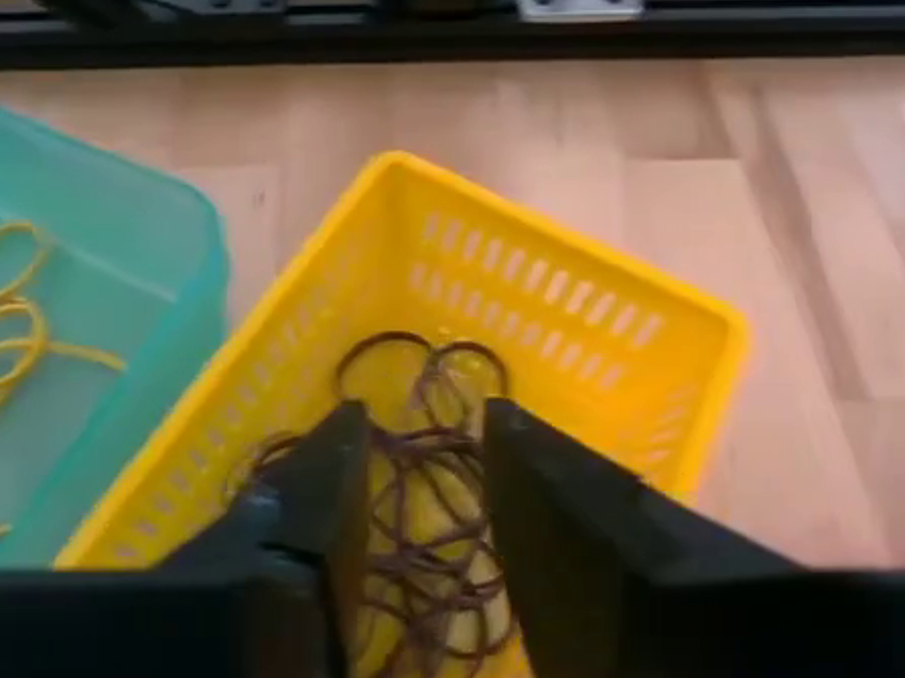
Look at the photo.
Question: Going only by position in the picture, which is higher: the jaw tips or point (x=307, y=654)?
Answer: In the picture, the jaw tips appear higher than point (x=307, y=654).

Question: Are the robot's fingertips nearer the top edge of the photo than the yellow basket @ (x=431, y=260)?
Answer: No.

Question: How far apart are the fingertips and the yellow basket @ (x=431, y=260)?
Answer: Estimated at 4.4 inches.

